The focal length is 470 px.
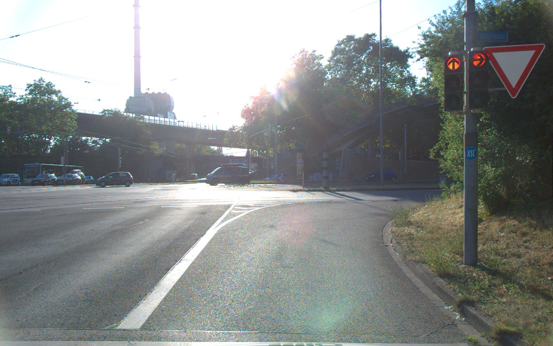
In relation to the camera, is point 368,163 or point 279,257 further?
point 368,163

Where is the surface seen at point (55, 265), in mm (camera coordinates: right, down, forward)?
(-3596, 1449, 7422)

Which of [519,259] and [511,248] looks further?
[511,248]

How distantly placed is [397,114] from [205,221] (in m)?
33.6

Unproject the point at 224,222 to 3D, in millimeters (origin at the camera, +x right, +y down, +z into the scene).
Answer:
(-1624, 1435, 13355)

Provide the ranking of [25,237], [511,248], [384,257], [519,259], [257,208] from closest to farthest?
[519,259] → [511,248] → [384,257] → [25,237] → [257,208]

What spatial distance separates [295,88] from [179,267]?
72905 millimetres

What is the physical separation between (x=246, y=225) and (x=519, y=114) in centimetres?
711

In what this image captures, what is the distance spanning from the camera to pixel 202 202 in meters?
21.7

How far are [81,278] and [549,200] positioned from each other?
29.7 feet

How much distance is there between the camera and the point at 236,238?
10327mm

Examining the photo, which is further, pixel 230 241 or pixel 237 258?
pixel 230 241

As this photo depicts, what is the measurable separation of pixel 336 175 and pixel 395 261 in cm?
6625

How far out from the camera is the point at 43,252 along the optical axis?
8802 millimetres

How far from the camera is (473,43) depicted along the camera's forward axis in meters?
6.97

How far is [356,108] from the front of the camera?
3048 inches

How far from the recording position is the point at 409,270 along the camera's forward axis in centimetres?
736

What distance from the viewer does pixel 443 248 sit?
805 cm

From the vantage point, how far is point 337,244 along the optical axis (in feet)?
32.1

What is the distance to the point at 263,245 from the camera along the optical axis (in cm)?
941

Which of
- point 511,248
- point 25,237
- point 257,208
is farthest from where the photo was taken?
point 257,208

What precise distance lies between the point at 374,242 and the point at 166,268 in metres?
4.85

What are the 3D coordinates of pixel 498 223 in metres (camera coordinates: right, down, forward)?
(4.48, 1.04, 9.60)
